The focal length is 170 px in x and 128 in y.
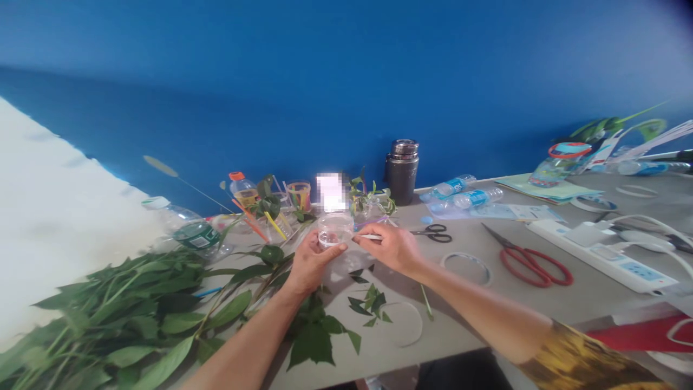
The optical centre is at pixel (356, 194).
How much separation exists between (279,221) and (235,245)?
165 mm

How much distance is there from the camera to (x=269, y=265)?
37.6 centimetres

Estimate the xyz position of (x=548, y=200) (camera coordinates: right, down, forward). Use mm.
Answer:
(607, 27, 541)

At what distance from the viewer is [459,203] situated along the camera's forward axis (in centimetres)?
54.4

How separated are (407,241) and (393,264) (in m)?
0.050

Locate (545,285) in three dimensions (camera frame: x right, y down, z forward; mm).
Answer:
(344, 222, 312)

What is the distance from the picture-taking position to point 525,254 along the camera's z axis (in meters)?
0.372

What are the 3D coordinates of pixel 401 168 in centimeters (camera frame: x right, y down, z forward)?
(12.5, -9.2, 47.0)

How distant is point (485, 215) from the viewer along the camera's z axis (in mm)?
503

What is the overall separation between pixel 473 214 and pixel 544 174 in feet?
1.169

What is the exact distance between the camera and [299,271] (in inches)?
10.57

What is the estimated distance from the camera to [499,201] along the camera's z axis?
55.5 centimetres

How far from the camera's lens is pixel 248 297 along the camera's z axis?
0.332 m

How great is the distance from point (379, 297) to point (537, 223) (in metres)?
0.452

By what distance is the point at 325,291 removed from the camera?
32.8 cm

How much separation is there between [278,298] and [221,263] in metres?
0.261

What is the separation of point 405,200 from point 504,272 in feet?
1.035

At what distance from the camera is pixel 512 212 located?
50.3cm
